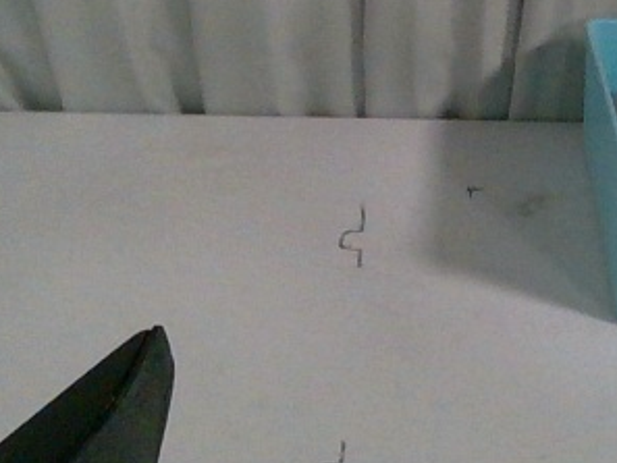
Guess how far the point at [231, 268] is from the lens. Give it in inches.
21.4
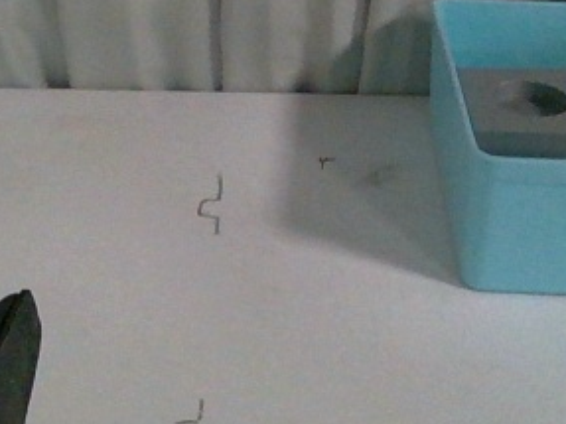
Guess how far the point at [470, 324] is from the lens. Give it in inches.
18.6
